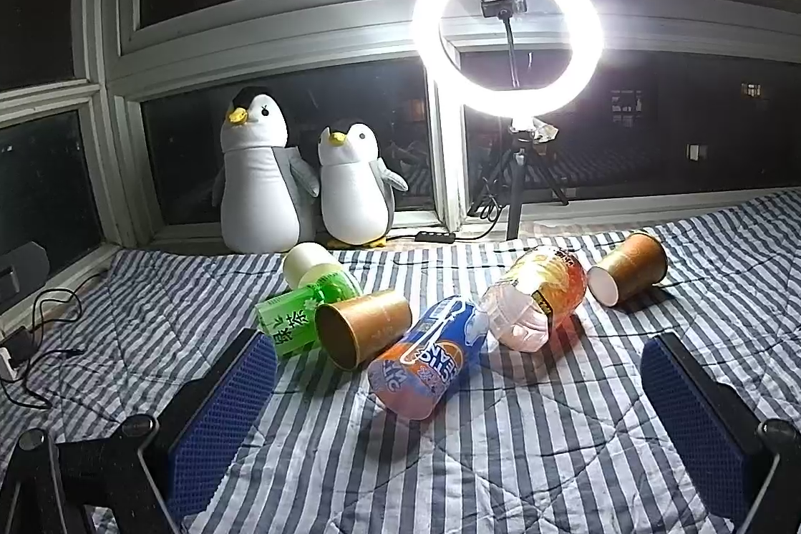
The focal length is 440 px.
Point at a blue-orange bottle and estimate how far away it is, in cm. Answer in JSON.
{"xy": [412, 374], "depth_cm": 34.0}
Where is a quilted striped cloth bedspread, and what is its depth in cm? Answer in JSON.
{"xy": [544, 506], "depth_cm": 26.1}
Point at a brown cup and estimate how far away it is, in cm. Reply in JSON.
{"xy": [631, 267], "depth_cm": 49.6}
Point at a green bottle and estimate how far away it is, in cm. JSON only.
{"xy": [285, 316], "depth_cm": 44.4}
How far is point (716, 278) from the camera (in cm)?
53.3
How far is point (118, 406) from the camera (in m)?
0.34
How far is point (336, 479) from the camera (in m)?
0.29
